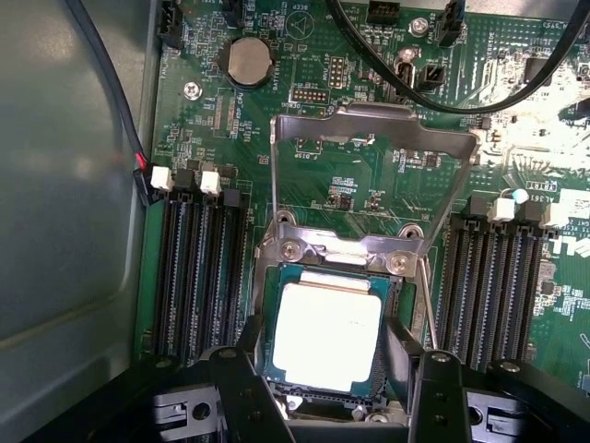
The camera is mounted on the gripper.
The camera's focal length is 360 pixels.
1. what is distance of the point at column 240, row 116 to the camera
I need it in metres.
Approx. 0.159 metres.
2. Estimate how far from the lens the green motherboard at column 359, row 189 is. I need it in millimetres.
Approx. 157 millimetres.
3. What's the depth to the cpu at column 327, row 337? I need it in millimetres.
Approx. 139 millimetres.
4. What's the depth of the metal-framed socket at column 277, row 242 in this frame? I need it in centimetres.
Approx. 15.4 centimetres.
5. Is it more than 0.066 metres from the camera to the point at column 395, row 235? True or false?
True.
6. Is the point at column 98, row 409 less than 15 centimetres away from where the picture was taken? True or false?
True.
